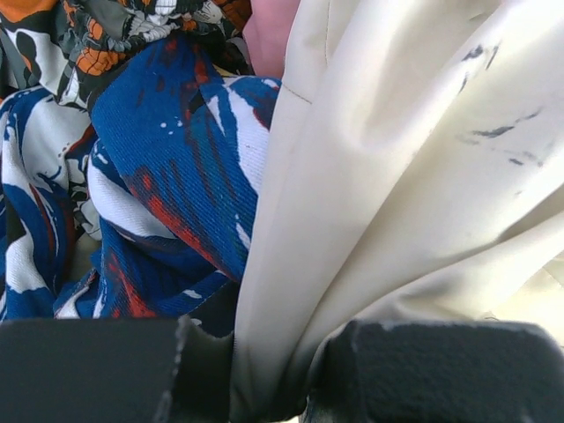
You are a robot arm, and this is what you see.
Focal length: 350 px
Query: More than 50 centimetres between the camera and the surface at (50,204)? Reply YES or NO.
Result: NO
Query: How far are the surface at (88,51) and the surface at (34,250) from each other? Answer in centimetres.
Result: about 13.8 centimetres
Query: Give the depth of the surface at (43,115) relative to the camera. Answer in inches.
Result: about 11.4 inches
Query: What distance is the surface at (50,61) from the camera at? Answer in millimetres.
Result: about 237 millimetres
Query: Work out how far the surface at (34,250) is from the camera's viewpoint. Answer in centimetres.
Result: about 23.5 centimetres
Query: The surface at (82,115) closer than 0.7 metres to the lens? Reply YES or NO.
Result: YES
